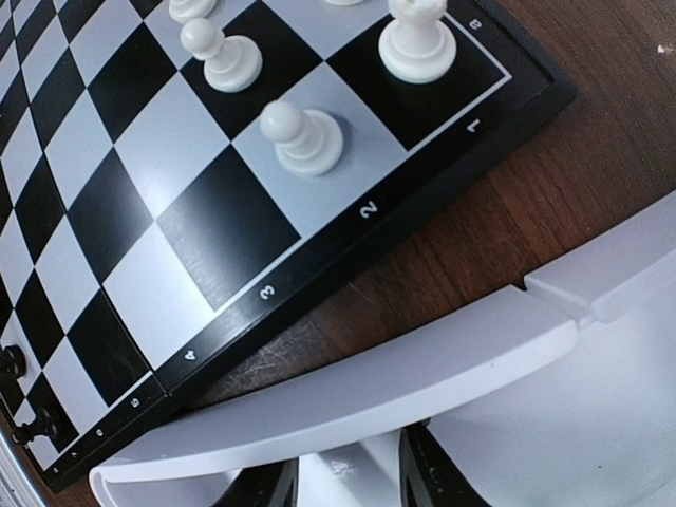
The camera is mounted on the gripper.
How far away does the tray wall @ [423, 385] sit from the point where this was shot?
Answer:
56mm.
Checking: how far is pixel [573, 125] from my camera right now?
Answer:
84mm.
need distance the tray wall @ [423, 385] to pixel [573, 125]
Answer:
83mm.
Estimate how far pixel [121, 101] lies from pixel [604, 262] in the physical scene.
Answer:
139mm.
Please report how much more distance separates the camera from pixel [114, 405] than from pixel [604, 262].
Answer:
38mm.
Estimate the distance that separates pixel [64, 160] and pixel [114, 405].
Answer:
89mm.
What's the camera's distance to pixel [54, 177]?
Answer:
101mm.
